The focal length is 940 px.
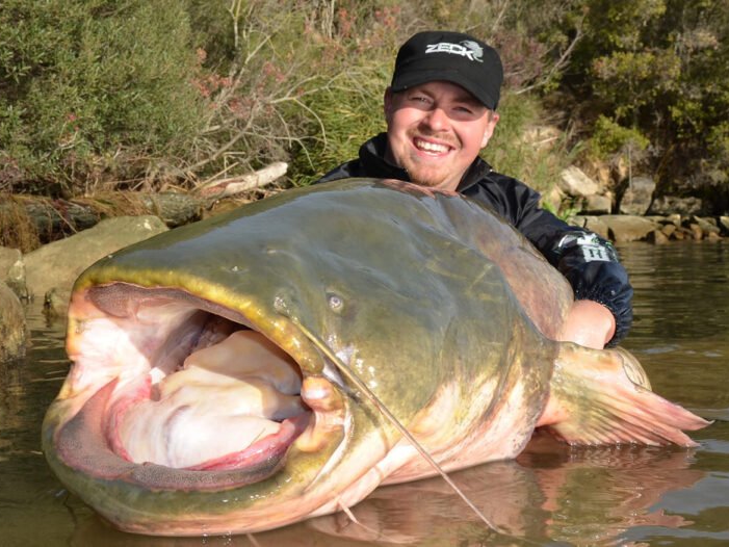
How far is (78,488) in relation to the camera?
71.7 inches

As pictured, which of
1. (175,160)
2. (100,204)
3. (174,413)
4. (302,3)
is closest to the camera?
(174,413)

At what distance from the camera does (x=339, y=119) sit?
1323 cm

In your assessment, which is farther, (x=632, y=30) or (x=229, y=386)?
(x=632, y=30)

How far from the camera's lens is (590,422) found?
2.71 meters

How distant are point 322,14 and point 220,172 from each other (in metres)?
5.24

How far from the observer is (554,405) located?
8.59 feet

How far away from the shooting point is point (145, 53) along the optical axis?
1067 cm

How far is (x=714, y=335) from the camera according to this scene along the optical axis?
499 cm

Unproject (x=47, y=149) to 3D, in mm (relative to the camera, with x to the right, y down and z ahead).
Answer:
(-3393, -1329, 10056)

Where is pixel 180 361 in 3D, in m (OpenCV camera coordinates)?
(-0.43, 0.20, 2.18)

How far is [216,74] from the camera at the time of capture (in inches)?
519

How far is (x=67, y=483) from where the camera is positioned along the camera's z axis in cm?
185

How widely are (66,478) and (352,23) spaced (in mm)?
13969

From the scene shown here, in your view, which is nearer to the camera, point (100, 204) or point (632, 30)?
point (100, 204)

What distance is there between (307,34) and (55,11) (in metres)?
5.64

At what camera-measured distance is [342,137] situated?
1328cm

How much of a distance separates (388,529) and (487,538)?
8.4 inches

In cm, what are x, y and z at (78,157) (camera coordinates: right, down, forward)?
(-310, -126, 1020)

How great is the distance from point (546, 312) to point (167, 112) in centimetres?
923

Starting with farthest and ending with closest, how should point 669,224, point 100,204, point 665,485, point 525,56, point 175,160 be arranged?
point 525,56 > point 669,224 > point 175,160 > point 100,204 > point 665,485

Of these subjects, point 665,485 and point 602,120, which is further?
point 602,120

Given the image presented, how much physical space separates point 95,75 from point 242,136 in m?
3.69
